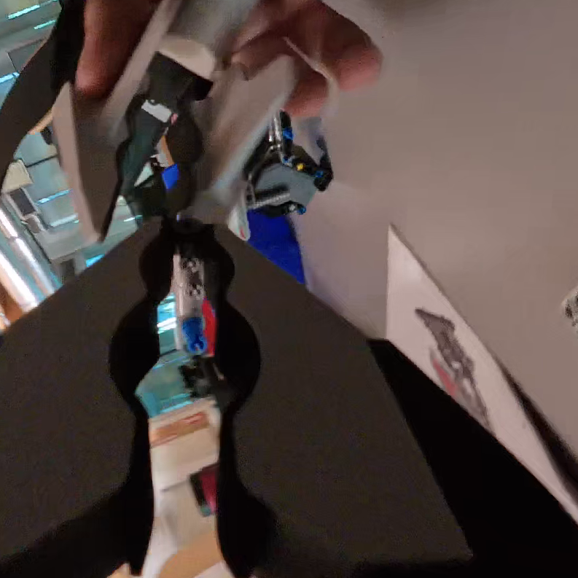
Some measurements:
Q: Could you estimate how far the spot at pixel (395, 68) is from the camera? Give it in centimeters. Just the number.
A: 27.6
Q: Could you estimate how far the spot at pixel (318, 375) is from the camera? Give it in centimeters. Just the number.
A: 9.1
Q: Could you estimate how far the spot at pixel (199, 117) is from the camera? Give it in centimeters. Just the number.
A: 21.7
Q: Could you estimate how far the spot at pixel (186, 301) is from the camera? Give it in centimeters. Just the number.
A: 15.0
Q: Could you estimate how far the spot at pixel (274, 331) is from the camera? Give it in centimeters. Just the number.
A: 10.0
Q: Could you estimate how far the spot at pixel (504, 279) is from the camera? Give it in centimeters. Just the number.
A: 26.3
